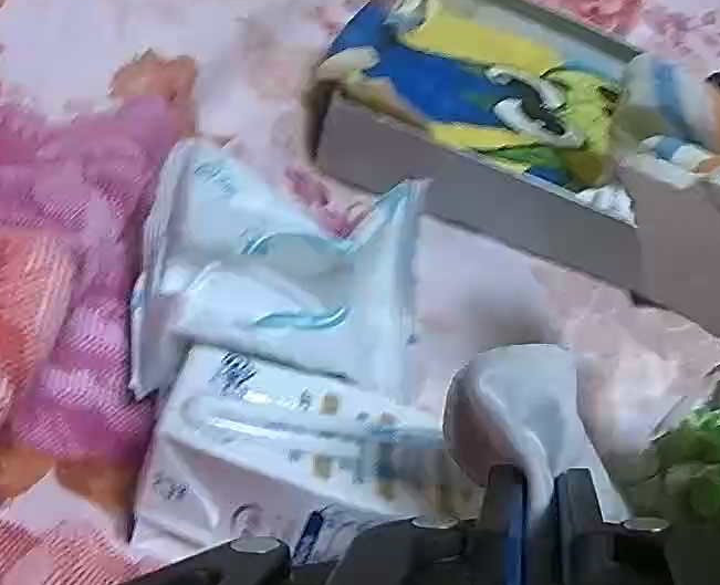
How far off is the box at column 486, row 191 from whoever took this picture (cm)?
34.1

How far off is the spot at column 357, row 314 from whoever took this picture (cm)?
22.3

How far off is the pale grey cloth at column 519, row 401 from whoever took this picture (cm)?
15.2

How far off is the spot at column 194, row 394 from whoever took this picture (cm)?
18.9

How far off is the spot at column 439, row 7 from whoever took this picture (cm)?
52.6

